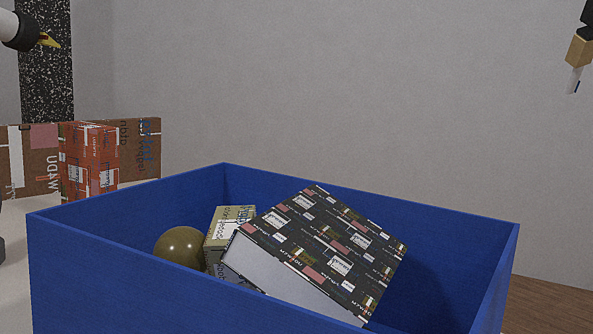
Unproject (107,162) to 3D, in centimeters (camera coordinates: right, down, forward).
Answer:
(-30.3, -0.8, 79.0)

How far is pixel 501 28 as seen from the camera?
8.391 feet

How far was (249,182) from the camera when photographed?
69.3cm

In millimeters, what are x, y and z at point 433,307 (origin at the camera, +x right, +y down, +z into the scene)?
(164, 169, 591)

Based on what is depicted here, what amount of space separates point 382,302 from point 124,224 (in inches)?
12.96

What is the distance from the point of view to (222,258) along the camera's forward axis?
1.333 feet

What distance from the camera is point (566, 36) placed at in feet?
8.04

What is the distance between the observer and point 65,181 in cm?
82.2

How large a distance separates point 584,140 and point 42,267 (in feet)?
8.76

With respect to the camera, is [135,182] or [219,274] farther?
[135,182]

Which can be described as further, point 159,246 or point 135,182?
point 135,182

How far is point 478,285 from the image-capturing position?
55.9 cm

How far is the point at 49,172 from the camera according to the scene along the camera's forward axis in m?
1.04

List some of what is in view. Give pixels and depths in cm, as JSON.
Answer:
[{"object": "book", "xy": [316, 256], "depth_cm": 41.9}]

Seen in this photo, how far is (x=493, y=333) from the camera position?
44.9 centimetres

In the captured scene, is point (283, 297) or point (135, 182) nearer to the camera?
point (283, 297)

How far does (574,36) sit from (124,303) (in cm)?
56.9

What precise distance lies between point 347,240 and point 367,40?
8.296ft
